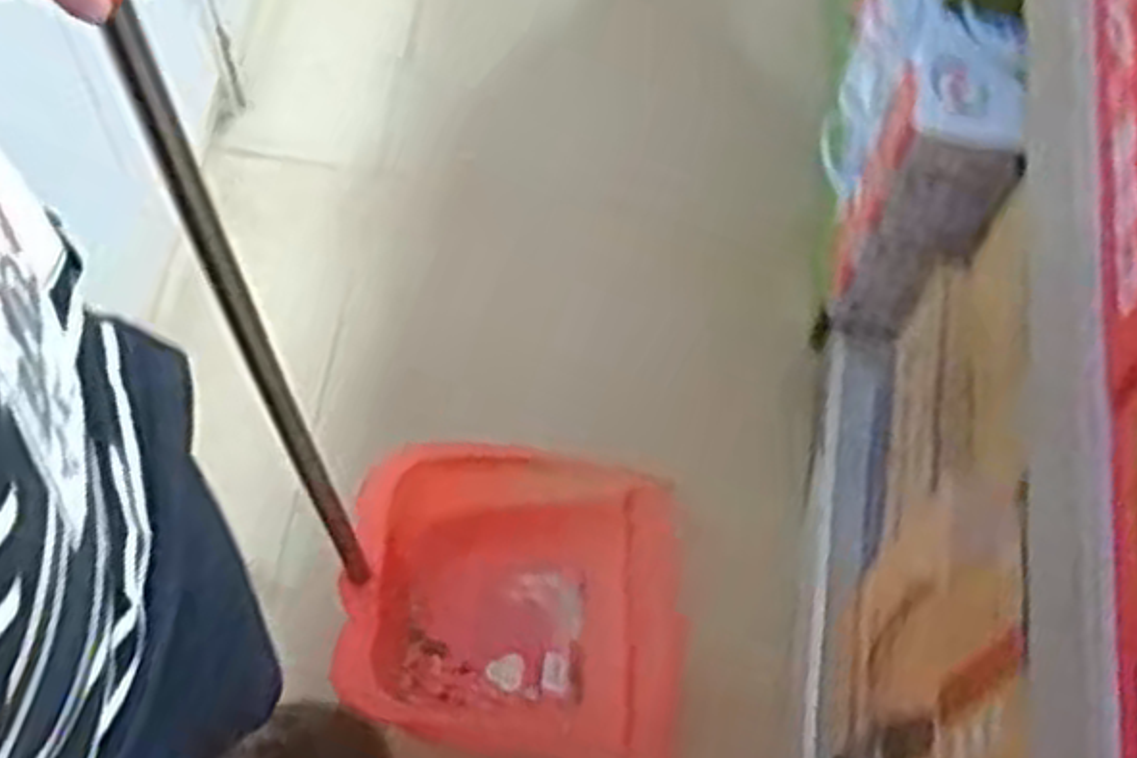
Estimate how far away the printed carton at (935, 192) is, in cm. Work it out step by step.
Endpoints: (1007, 21), (858, 341)
Real size ≈ 33.7 cm
Size in the image = √((1007 − 858)² + (341 − 21)²) = 353 px
Focal length ≈ 1340 px
Depth = focal length × real size / size in the image = 1340 × 33.7 / 353 = 127.9 cm
